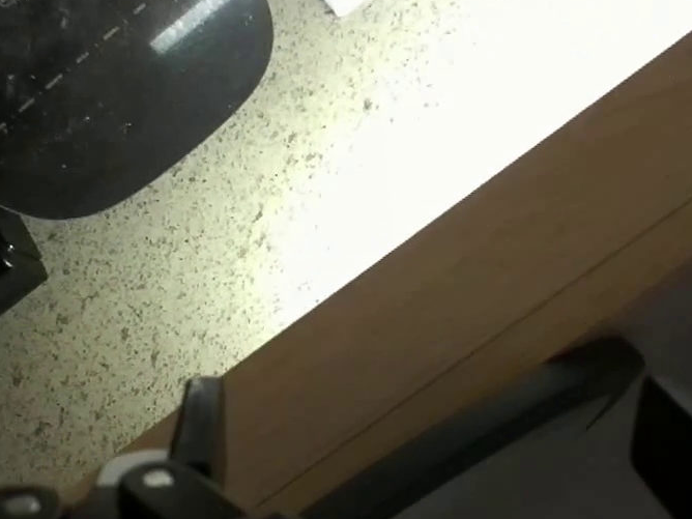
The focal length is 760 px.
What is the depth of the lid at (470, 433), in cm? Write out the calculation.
Actual span: about 1.8 cm
Opposite edges: (458, 412), (484, 459)
Apparent span = sqrt((484 - 458)^2 + (459 - 412)^2) = 54 px
Distance = focal length * actual span / apparent span = 760 * 1.8 / 54 = 25.3 cm
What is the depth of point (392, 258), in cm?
29.2
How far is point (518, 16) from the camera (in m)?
0.621
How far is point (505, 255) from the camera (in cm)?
27.9
